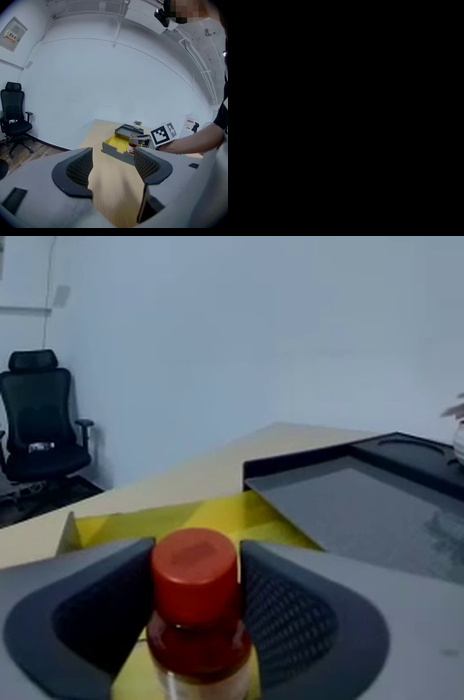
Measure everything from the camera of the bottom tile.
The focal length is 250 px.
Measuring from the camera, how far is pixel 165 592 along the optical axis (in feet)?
0.293

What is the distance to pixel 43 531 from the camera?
0.259m

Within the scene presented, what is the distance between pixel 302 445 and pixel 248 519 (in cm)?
35.0

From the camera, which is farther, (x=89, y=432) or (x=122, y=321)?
(x=89, y=432)

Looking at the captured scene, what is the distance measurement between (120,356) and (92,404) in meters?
0.501

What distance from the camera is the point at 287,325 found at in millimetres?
721

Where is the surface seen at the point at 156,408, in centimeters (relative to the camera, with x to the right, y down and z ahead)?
(-36.5, -28.6, 117.2)

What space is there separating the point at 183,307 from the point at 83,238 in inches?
47.86

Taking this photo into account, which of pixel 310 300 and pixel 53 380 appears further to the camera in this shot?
pixel 53 380

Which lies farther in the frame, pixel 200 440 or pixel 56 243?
pixel 56 243

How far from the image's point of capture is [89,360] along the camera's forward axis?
1415 mm

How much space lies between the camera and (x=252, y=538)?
0.267m

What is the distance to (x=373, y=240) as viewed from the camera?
494 mm

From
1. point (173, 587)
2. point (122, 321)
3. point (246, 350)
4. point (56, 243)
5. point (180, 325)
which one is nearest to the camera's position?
point (173, 587)

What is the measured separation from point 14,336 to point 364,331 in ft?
7.126

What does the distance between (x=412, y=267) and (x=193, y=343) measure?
79.4 centimetres

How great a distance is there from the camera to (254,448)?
573mm

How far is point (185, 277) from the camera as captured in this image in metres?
0.843

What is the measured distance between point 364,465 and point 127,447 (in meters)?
1.367

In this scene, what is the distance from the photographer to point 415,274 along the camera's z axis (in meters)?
0.482

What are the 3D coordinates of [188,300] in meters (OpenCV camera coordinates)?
(-0.163, -0.672, 0.877)

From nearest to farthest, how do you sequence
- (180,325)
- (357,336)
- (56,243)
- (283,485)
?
(283,485), (357,336), (180,325), (56,243)

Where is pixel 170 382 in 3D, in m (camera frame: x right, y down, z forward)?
(-0.276, -0.381, 1.073)
